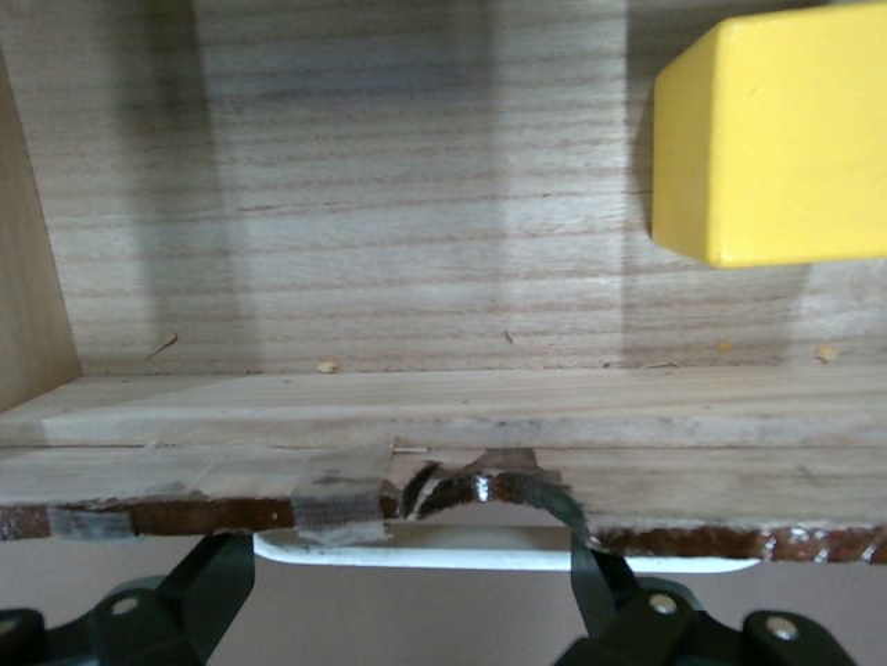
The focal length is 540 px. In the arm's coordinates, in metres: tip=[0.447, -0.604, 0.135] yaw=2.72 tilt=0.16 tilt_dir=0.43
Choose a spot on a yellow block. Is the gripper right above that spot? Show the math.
Yellow block: pixel (771, 107)
Going straight down, the gripper lands at: (423, 510)
Error right in the image ≈ 0.086 m
Error up in the image ≈ 0.119 m
Image right, in the arm's axes = (cos(yaw), sin(yaw)) = (cos(2.72), sin(2.72)) = (-0.912, 0.409)
Image up, in the arm's axes = (-sin(yaw), cos(yaw)) = (-0.409, -0.912)
Move = error right * image right + error up * image up = 0.086 * (-0.912, 0.409) + 0.119 * (-0.409, -0.912) = (-0.127, -0.073) m
New position = tip + move = (0.447, -0.604) + (-0.127, -0.073) = (0.320, -0.677) m
Length of the move = sqrt((-0.127)^2 + (-0.073)^2) = 0.146 m
Lined up (within 0.02 m)? 0.146 >= 0.02, so no
